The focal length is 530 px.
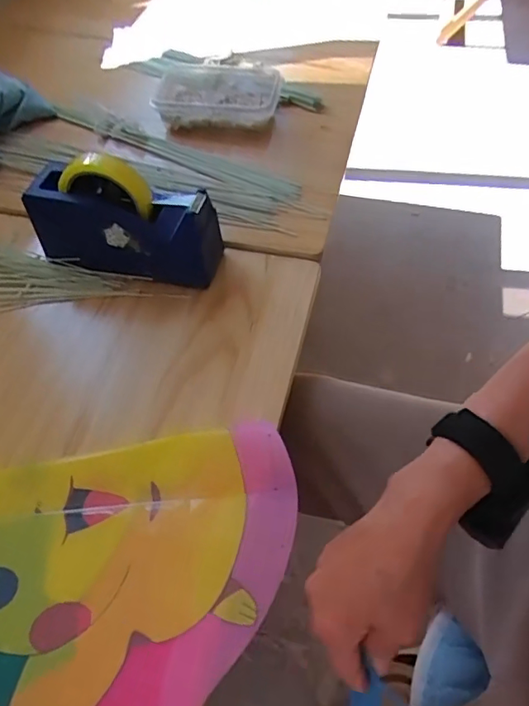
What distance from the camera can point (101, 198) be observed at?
0.557 m

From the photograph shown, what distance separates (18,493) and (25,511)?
0.017 m

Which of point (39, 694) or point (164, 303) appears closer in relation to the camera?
point (39, 694)

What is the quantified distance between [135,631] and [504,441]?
299 mm

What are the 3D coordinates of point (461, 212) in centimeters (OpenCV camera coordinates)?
(53.5, -38.0, 142.5)

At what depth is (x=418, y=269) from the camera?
143.2cm

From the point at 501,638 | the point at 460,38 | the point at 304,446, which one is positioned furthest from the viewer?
the point at 460,38

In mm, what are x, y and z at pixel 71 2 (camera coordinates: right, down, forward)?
(-369, -672, 1005)

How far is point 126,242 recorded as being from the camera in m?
0.570

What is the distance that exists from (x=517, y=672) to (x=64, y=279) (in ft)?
1.831

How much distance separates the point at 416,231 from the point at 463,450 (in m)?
1.203

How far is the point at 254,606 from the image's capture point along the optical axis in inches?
15.84

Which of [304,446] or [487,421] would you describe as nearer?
[487,421]

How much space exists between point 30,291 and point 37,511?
26.4 centimetres

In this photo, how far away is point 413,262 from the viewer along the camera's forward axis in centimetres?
143.3

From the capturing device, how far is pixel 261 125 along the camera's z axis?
745mm

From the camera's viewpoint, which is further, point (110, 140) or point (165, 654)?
point (110, 140)

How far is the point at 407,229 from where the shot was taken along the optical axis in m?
1.432

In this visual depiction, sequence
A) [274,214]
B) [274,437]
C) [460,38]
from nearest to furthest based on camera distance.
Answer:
[274,437] < [274,214] < [460,38]

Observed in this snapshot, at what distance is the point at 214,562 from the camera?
42.3cm

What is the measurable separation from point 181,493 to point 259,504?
68mm

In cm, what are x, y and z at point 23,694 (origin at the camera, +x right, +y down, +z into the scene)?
(-17.1, 24.2, 37.4)

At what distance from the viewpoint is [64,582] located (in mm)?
417
